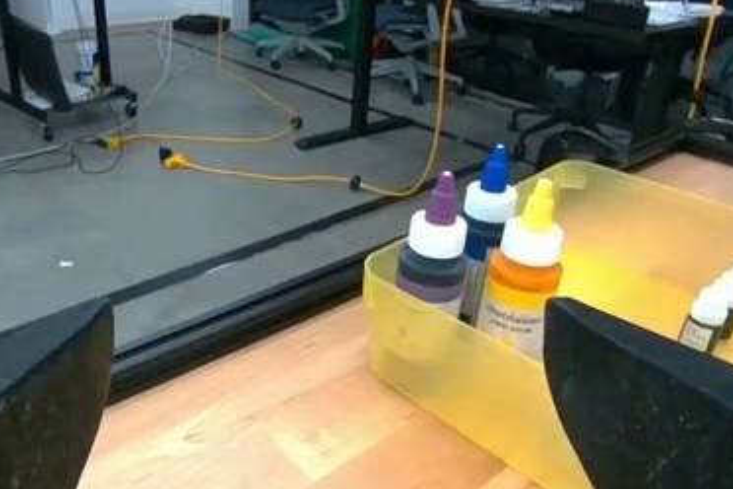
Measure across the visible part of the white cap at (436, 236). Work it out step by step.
True span: about 2.6 cm
Opposite edges: (410, 232), (465, 241)
Span in the image = sqrt((465 - 410)^2 + (241 - 232)^2) = 56 px
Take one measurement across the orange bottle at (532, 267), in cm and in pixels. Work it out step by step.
True span: about 3.2 cm
Opposite edges: (492, 257), (561, 274)
Span in the image = sqrt((561 - 492)^2 + (274 - 257)^2) = 71 px
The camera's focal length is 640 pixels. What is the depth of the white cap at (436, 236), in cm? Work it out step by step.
Distance = focal length * true span / span in the image = 640 * 2.6 / 56 = 29.7 cm
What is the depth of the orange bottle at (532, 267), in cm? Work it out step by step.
Distance = focal length * true span / span in the image = 640 * 3.2 / 71 = 28.8 cm
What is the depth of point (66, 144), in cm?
294.4
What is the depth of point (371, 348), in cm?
34.9
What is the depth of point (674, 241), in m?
0.444
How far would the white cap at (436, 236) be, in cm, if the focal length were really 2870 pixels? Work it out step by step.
Distance = focal length * true span / span in the image = 2870 * 2.6 / 56 = 133.2 cm
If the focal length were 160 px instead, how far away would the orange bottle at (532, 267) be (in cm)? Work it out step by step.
Distance = focal length * true span / span in the image = 160 * 3.2 / 71 = 7.2 cm
